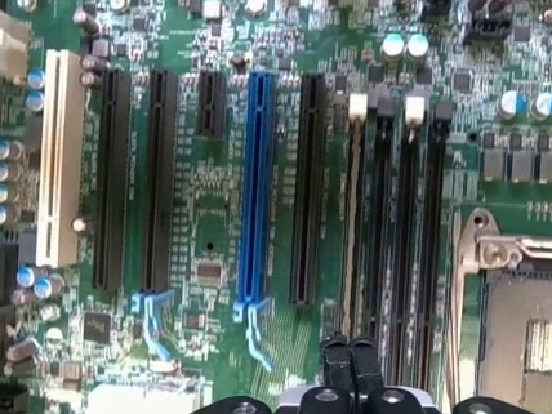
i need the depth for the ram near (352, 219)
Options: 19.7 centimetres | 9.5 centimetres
19.7 centimetres
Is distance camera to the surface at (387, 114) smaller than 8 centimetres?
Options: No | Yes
No
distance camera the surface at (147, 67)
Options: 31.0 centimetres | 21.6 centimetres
21.6 centimetres
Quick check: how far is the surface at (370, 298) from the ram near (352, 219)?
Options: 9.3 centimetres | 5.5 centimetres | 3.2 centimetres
3.2 centimetres
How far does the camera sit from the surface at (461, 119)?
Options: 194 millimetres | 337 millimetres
194 millimetres
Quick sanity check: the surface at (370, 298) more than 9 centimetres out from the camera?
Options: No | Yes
Yes
